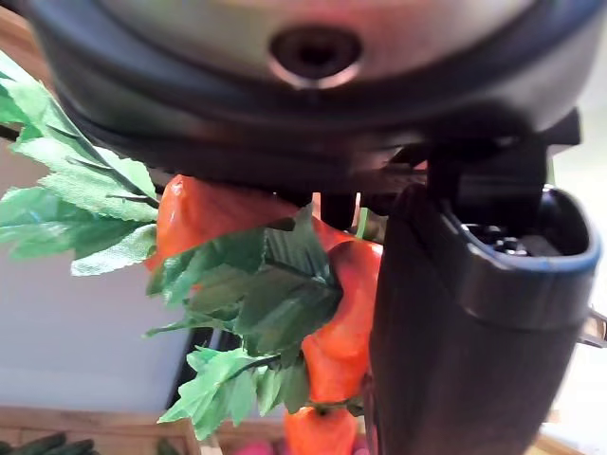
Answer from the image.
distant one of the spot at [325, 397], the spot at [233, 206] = The spot at [325, 397].
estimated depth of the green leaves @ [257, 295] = 8.4 cm.
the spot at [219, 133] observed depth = 5.1 cm.
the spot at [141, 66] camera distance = 4.3 cm.
